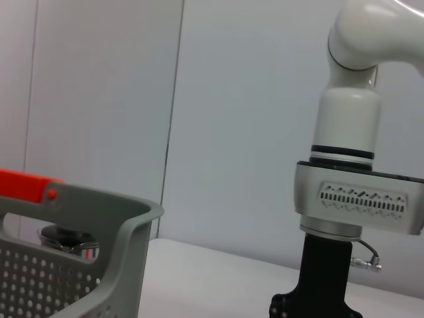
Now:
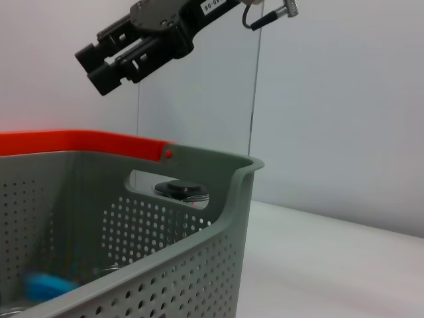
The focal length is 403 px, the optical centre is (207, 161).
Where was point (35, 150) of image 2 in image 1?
out of view
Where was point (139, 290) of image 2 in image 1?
out of view
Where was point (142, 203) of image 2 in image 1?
[16, 255]
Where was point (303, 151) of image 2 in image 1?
[218, 187]
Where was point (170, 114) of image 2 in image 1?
[69, 145]
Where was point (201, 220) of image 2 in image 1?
[89, 277]
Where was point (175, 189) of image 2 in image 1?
[66, 233]
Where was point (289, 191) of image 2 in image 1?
[203, 229]
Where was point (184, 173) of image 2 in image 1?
[70, 218]
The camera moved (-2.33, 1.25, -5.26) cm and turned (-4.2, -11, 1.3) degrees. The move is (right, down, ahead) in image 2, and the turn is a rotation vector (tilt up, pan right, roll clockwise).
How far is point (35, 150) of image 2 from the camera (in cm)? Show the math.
In image 1: out of view, so can't triangulate
Depth by eye ≈ 43.2 cm
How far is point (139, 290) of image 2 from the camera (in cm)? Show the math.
In image 1: out of view, so can't triangulate
Depth by eye ≈ 22.8 cm
